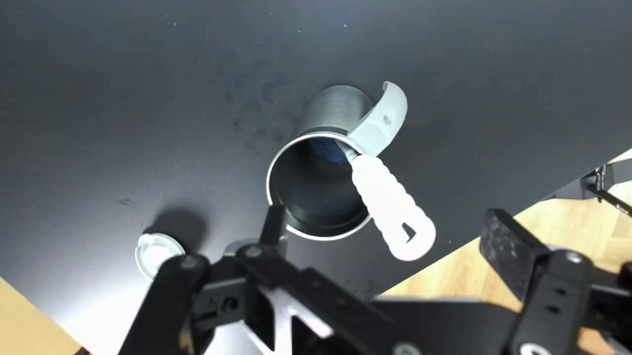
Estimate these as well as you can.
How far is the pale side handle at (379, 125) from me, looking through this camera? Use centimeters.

25.6 centimeters

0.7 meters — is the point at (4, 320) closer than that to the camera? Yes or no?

no

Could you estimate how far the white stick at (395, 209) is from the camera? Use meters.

0.171 meters

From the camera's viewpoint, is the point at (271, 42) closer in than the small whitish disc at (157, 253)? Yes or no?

yes

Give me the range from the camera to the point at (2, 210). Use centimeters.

59.9 centimeters

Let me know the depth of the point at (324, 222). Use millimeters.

301 millimeters

